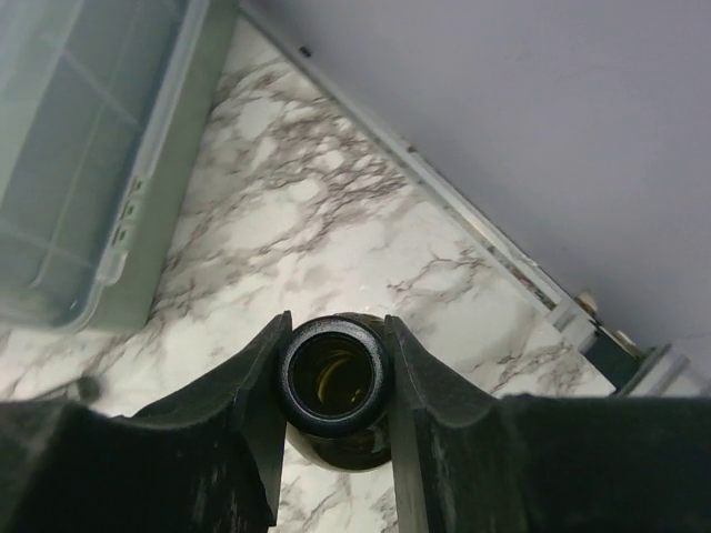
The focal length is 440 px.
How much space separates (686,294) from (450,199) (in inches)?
8.55

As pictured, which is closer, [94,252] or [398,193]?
[94,252]

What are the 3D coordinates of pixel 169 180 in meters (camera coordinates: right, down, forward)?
(-0.169, -0.080, 0.387)

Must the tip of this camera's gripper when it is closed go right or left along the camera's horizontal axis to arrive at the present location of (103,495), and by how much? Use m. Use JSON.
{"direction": "left", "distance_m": 0.021}

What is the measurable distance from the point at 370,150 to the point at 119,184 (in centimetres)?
24.1

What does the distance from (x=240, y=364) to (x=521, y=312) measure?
35.0 cm

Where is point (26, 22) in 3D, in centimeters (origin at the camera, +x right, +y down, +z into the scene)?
(-18.5, -13.8, 24.0)

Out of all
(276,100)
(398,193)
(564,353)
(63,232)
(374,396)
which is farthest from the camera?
(276,100)

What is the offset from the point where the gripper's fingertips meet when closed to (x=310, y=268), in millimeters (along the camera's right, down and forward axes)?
(-40, -21, 269)

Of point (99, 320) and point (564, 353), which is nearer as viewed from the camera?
point (99, 320)

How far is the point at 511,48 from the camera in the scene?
0.295 metres

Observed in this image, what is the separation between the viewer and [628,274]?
14.24 inches

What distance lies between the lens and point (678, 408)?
3.3cm

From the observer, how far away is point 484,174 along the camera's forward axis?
42.3 centimetres

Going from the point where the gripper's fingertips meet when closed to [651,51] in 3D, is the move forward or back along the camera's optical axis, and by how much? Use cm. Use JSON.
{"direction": "forward", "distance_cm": 7.7}

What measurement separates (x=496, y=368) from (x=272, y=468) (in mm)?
317

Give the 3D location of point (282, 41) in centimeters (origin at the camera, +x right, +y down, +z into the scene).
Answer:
(-9.2, -27.4, 51.9)

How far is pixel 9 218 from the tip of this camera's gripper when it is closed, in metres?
0.211

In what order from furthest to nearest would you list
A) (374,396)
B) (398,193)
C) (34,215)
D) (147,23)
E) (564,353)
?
(398,193), (564,353), (147,23), (34,215), (374,396)

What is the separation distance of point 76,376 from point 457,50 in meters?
0.431

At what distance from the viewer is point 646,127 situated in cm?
25.8

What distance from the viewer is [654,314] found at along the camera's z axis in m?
0.370

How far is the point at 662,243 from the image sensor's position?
0.310 metres

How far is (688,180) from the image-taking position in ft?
0.857

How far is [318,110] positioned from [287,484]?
36.9 centimetres

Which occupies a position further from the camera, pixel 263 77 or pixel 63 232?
pixel 263 77

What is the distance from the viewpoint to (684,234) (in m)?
0.289
